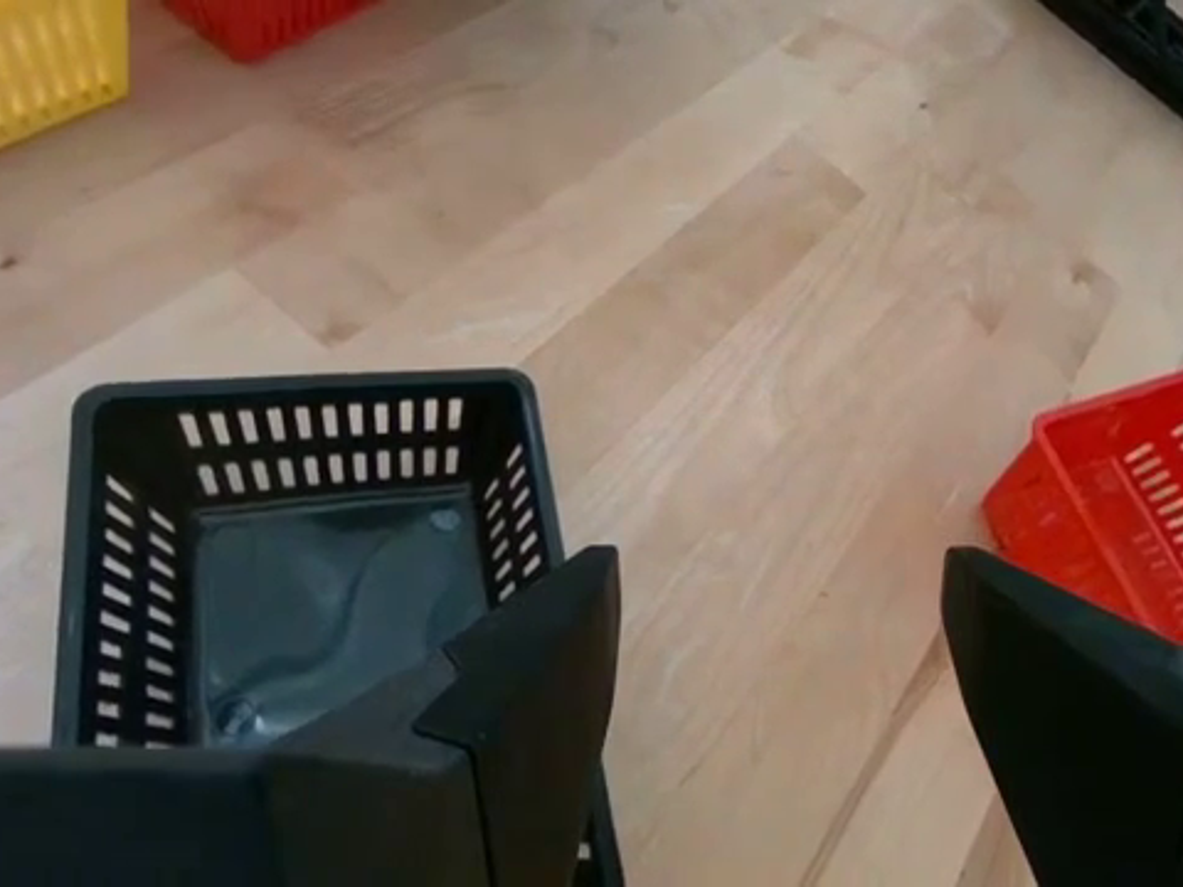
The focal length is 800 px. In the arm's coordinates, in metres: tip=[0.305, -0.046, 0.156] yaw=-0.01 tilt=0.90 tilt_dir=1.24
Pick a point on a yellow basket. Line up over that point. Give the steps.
Yellow basket: at (20, 60)
Going straight down, the gripper lands at: (549, 748)
Offset right in the picture: about -0.189 m
Offset up in the picture: about 0.187 m
Picture right, in the arm's axes = (cos(yaw), sin(yaw)) = (cos(-0.01), sin(-0.01)) = (1.000, -0.010)
Picture up, in the arm's axes = (-sin(yaw), cos(yaw)) = (0.010, 1.000)
Move = offset right * picture right + offset up * picture up = -0.189 * (1.000, -0.010) + 0.187 * (0.010, 1.000) = (-0.187, 0.189) m
New position = tip + move = (0.305, -0.046) + (-0.187, 0.189) = (0.118, 0.143) m
Distance to move = sqrt((-0.187)^2 + 0.189^2) = 0.266 m
Lined up before moving (within 0.02 m)? 0.266 >= 0.02, so no
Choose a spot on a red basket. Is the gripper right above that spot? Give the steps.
Red basket: at (245, 35)
Going straight down, the gripper lands at: (549, 748)
Offset right in the picture: about -0.145 m
Offset up in the picture: about 0.251 m
Picture right, in the arm's axes = (cos(yaw), sin(yaw)) = (cos(-0.01), sin(-0.01)) = (1.000, -0.010)
Picture up, in the arm's axes = (-sin(yaw), cos(yaw)) = (0.010, 1.000)
Move = offset right * picture right + offset up * picture up = -0.145 * (1.000, -0.010) + 0.251 * (0.010, 1.000) = (-0.142, 0.252) m
New position = tip + move = (0.305, -0.046) + (-0.142, 0.252) = (0.163, 0.206) m
Distance to move = sqrt((-0.142)^2 + 0.252^2) = 0.289 m
Lined up (within 0.02 m)? 0.289 >= 0.02, so no
